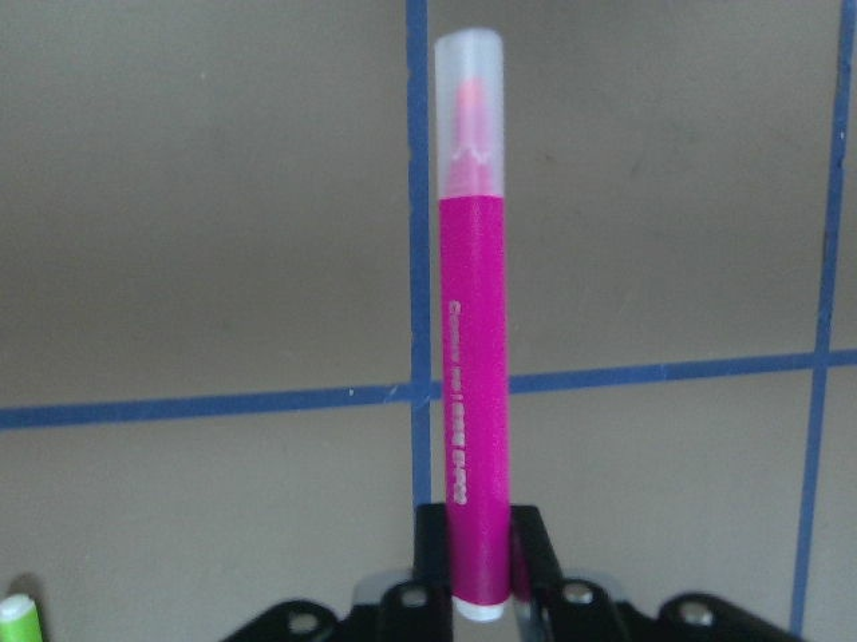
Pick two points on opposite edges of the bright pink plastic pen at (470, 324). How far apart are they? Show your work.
Real span ≈ 1.4 cm
Edge pixels: (442, 325), (505, 324)
Span in the image = √((505 − 442)² + (325 − 324)²) = 63 px
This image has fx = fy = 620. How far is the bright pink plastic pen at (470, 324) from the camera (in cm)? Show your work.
Depth = focal length × real span ÷ span in the image = 620 × 1.4 ÷ 63 = 13.8 cm
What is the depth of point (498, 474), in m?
0.141
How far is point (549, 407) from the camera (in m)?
0.331
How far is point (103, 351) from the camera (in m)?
0.281
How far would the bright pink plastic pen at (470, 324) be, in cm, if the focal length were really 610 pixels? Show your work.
Depth = focal length × real span ÷ span in the image = 610 × 1.4 ÷ 63 = 13.6 cm
